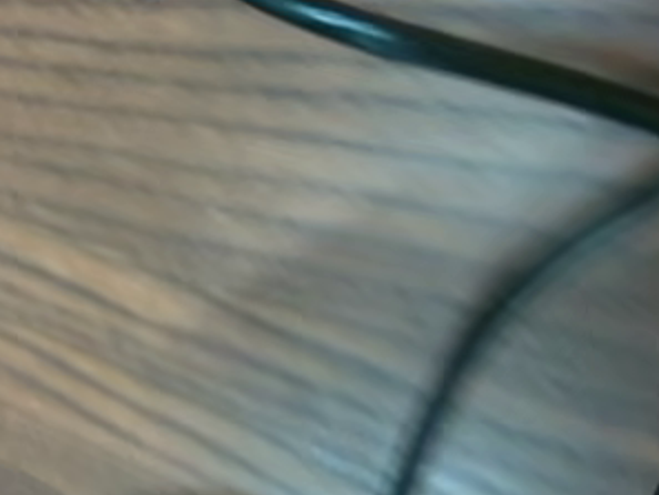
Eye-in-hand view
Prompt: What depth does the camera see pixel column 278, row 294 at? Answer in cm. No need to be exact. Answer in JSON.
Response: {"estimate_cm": 15}

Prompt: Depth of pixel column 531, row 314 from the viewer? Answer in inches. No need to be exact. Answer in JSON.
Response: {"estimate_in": 5}

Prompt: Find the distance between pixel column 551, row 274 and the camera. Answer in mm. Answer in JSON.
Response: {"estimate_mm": 128}

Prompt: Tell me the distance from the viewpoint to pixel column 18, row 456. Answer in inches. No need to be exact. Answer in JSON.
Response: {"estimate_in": 8}

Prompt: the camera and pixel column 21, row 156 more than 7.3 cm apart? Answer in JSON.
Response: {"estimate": true}

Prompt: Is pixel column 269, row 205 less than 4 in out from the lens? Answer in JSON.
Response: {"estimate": false}

